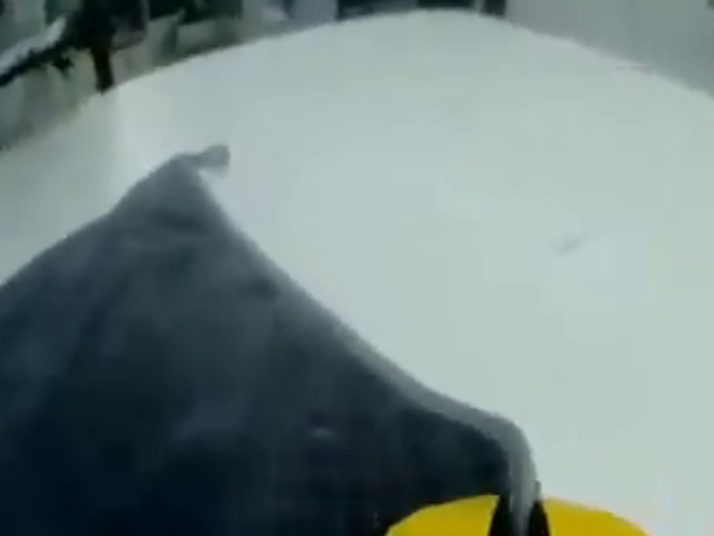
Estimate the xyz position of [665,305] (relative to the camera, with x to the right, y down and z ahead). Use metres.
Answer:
(0.173, 0.021, 0.214)

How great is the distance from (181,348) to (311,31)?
2.393ft

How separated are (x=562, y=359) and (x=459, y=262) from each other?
8.3 centimetres

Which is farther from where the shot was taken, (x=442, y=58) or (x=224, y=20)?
(x=224, y=20)

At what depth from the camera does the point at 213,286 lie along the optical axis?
9.12 inches

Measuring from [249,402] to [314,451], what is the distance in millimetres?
37

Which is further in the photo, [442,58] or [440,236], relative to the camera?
[442,58]

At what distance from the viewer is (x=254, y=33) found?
2.50 metres

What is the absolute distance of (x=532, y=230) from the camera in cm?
27.3

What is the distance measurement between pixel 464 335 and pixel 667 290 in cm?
13.2

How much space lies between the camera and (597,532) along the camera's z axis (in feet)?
0.23

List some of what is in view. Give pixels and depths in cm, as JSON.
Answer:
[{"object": "grey towel", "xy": [157, 466], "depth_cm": 15.8}]

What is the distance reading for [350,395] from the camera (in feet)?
0.57

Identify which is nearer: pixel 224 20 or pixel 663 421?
pixel 663 421

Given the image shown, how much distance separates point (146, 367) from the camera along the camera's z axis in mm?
194

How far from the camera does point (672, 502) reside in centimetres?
13.3

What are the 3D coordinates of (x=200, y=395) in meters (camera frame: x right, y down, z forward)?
(-0.069, 0.051, 0.181)

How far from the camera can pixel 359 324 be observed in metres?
0.22
